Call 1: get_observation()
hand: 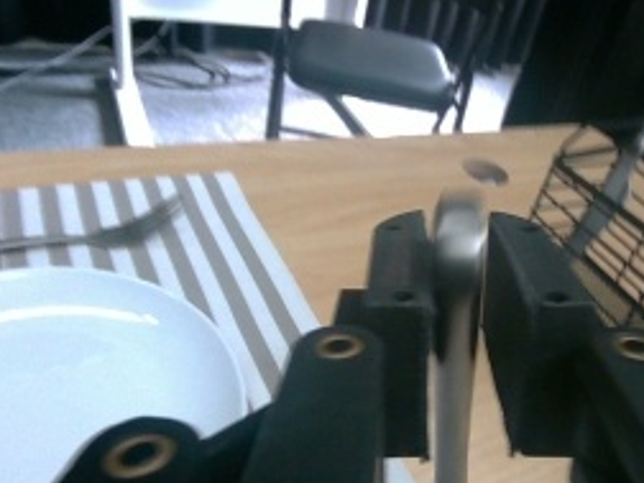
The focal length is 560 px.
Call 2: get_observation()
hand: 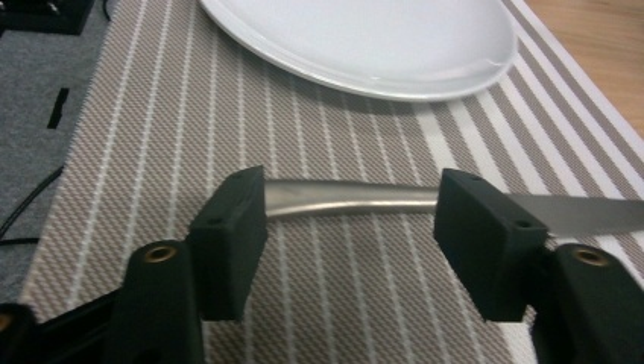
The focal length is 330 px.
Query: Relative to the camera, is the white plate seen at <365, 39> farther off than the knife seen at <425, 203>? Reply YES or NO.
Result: YES.
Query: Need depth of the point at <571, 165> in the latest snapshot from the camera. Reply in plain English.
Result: The distance between the lens and the point at <571, 165> in the latest snapshot is 0.17 metres.
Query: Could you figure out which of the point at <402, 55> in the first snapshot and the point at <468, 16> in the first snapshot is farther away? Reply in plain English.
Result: Ranking the point at <402, 55> in the first snapshot and the point at <468, 16> in the first snapshot by depth, the farther comes out as the point at <468, 16> in the first snapshot.
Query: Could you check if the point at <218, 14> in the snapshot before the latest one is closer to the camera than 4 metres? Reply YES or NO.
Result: YES.
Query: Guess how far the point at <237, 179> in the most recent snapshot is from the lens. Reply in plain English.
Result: The picture puts the point at <237, 179> in the most recent snapshot at a depth of 0.09 metres.
